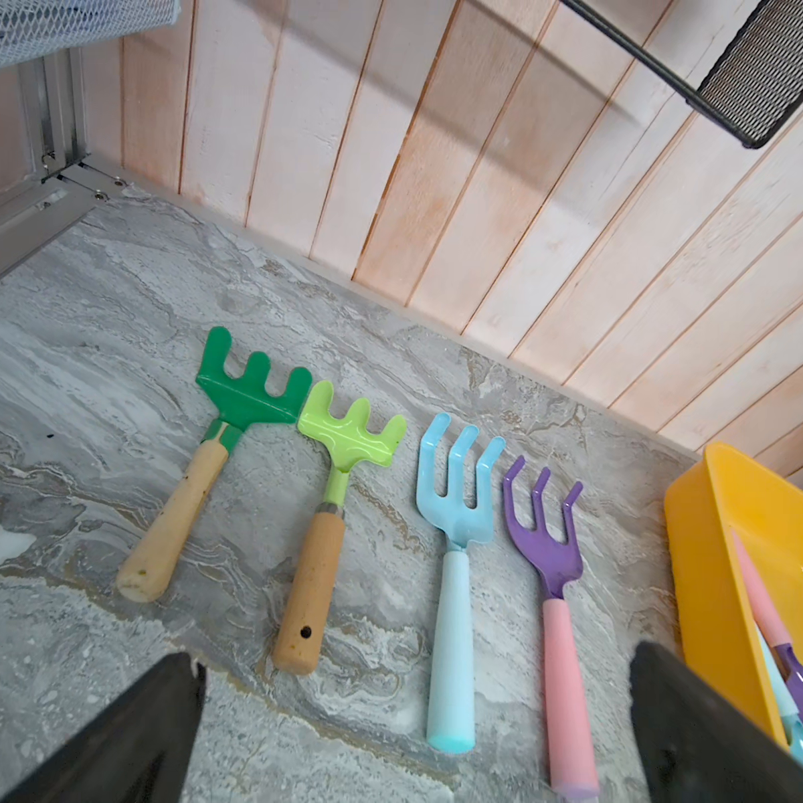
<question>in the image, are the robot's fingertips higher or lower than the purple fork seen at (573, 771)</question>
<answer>Higher.</answer>
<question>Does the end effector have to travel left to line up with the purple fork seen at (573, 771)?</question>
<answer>No.</answer>
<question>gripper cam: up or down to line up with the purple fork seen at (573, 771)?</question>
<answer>down</answer>
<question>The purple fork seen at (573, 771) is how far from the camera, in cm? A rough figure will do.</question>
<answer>24</answer>
